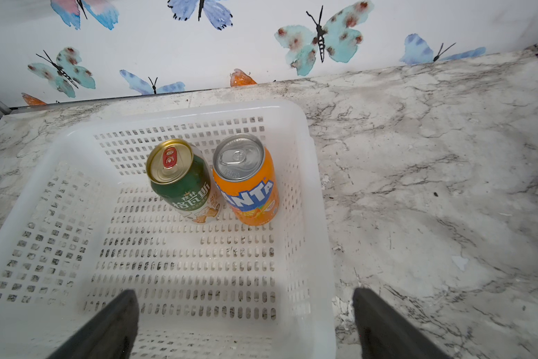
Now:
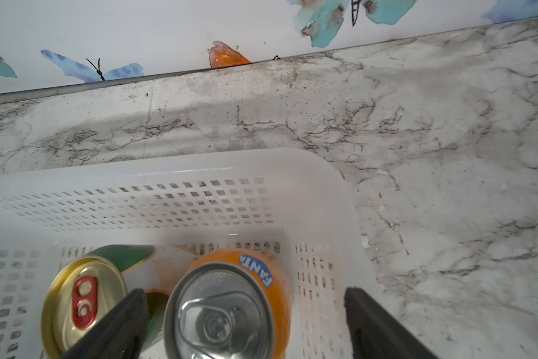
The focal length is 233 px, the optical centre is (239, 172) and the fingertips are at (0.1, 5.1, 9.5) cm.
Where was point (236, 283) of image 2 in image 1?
[248, 140]
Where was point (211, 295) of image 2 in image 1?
[236, 146]
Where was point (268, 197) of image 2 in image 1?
[265, 134]
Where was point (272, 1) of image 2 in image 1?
[271, 46]
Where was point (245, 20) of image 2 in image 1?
[255, 56]
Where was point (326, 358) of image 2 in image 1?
[293, 206]
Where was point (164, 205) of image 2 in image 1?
[203, 143]
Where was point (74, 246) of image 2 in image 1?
[130, 187]
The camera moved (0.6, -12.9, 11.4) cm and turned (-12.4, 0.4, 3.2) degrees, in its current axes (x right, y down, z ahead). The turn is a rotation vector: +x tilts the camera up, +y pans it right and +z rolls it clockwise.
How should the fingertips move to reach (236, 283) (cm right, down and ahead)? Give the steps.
Same point in image 1: (248, 140)
Lens distortion: small
Without the rotation = (248, 140) rotated by (12.4, -0.4, -3.2) degrees = (243, 86)
Disparity in y = 86 - 283 = -197 px
Pixels from centre = 86 - 172 = -86 px
Depth = (focal length * move down - pixels from centre * move ahead) / disparity = (233 * (-12.9) - (-86) * 11.4) / (-197) = (-3005.7 - (-980.4)) / (-197) = -2025.3 / (-197) = 10.3 cm
Right of the camera: about -0.2 cm
Down from the camera: about 4.6 cm
From the fingertips = (right, down, depth) - fingertips = (-0.2, 4.6, 10.3) - (0.1, 5.1, 9.5) = (-0.3, -0.5, 0.8) cm
Between the fingers? maybe
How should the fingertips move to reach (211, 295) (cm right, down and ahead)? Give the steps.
Same point in image 1: (236, 146)
Lens distortion: small
Without the rotation = (236, 146) rotated by (12.4, -0.4, -3.2) degrees = (231, 93)
Disparity in y = 93 - 295 = -202 px
Pixels from centre = 93 - 172 = -79 px
Depth = (focal length * move down - pixels from centre * move ahead) / disparity = (233 * (-12.9) - (-79) * 11.4) / (-202) = (-3005.7 - (-900.6)) / (-202) = -2105.1 / (-202) = 10.4 cm
Right of the camera: about -1.3 cm
Down from the camera: about 5.1 cm
From the fingertips = (right, down, depth) - fingertips = (-1.3, 5.1, 10.4) - (0.1, 5.1, 9.5) = (-1.4, 0.0, 0.9) cm
Between the fingers? maybe
